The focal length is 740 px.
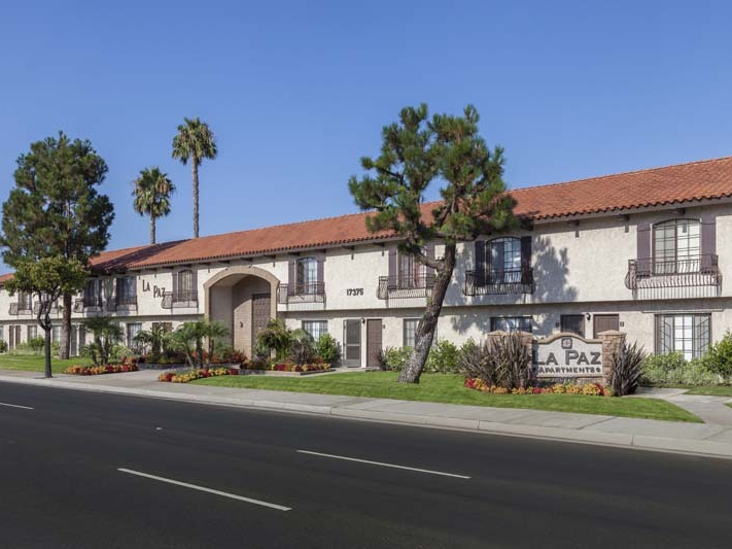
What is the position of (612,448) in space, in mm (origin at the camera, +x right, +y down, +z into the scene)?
(4407, 3118, 13284)

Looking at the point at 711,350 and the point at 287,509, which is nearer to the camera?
the point at 287,509

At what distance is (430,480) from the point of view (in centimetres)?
990

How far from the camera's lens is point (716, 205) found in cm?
2291

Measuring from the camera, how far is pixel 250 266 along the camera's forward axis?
37.0 metres

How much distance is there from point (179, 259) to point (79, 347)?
13.3 metres

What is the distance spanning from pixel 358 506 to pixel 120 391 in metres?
18.4

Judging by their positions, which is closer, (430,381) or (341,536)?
(341,536)

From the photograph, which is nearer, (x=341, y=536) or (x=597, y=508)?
(x=341, y=536)

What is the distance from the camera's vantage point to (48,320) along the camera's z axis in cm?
3164

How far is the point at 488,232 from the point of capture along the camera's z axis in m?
24.0

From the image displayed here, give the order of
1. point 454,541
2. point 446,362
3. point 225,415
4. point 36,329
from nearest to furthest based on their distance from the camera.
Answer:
point 454,541 → point 225,415 → point 446,362 → point 36,329

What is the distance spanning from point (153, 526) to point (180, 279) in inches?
1367

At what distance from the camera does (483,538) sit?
23.3ft

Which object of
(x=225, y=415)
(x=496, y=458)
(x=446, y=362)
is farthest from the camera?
(x=446, y=362)

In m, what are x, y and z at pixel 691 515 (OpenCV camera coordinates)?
(3.58, 2.65, 8.18)

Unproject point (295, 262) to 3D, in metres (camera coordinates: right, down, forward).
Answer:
(-3.35, -0.59, 35.02)

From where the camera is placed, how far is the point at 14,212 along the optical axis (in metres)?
41.9

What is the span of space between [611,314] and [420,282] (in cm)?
781

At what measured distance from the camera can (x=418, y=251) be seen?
23.4 meters

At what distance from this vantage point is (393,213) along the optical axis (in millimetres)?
22199

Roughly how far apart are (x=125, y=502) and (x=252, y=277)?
99.1ft

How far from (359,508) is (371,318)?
79.0 ft
